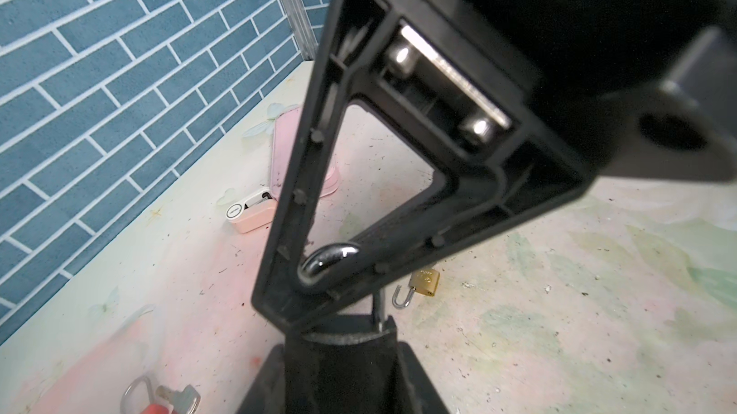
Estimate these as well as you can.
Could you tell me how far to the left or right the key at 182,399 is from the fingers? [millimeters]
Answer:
left 138
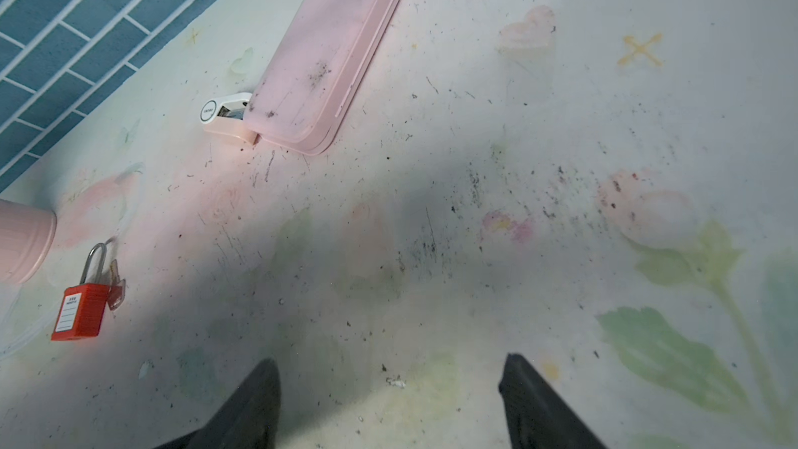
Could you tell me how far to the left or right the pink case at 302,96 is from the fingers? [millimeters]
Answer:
left 61
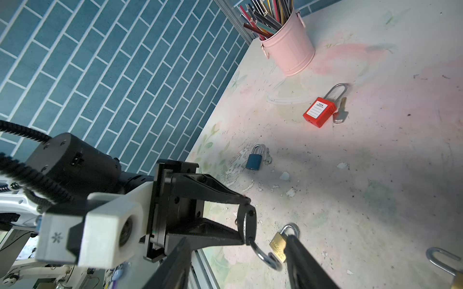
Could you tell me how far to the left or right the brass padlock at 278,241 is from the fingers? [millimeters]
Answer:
right 75
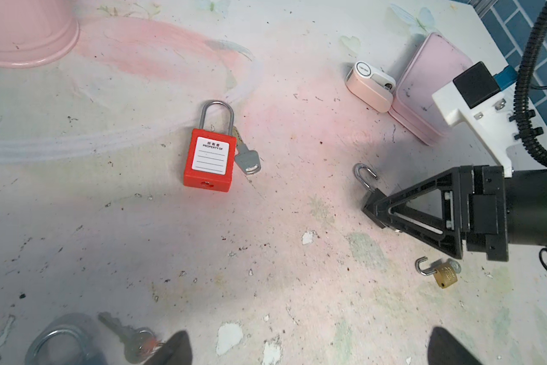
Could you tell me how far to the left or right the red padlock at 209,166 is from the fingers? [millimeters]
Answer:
left 82
